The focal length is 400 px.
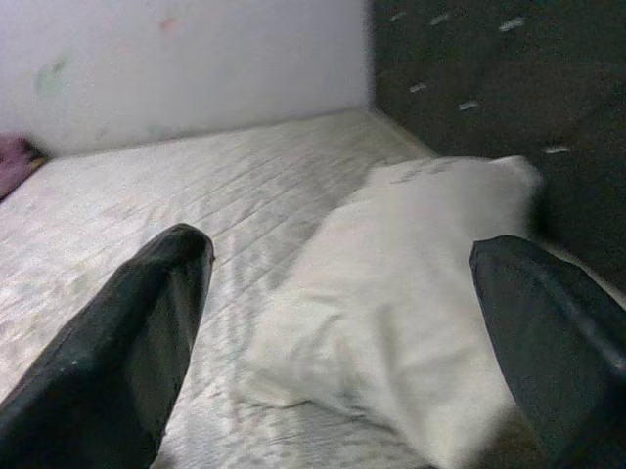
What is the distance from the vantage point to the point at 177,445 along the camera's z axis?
1.635 feet

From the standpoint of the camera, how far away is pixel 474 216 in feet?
1.887

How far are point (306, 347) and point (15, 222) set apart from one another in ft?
3.357

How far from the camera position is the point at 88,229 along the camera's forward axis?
100.7cm

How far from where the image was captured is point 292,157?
1.253m

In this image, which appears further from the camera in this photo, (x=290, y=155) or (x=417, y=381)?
(x=290, y=155)

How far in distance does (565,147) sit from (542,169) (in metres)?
0.070

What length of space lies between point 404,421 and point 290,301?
201mm

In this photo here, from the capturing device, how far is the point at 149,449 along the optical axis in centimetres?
6.9

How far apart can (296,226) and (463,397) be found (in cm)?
58.3

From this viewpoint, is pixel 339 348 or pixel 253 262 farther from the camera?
pixel 253 262

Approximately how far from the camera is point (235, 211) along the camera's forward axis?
1003mm

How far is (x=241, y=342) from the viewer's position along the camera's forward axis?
0.632m

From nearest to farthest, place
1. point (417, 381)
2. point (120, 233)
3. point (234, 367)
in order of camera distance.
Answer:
point (417, 381)
point (234, 367)
point (120, 233)

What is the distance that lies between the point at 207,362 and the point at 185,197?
60.6cm

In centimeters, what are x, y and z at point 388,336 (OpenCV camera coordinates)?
(8.3, 11.5, 43.7)

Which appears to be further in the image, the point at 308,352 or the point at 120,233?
the point at 120,233

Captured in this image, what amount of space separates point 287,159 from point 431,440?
98.3cm

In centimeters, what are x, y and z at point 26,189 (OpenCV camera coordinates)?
(-92.0, -13.9, 128.1)

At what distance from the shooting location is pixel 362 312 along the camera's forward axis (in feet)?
1.512

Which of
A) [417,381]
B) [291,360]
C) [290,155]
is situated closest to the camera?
[417,381]

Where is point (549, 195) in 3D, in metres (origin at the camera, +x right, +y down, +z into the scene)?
(0.442, -0.068, 0.742)

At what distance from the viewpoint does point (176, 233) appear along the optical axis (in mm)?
91
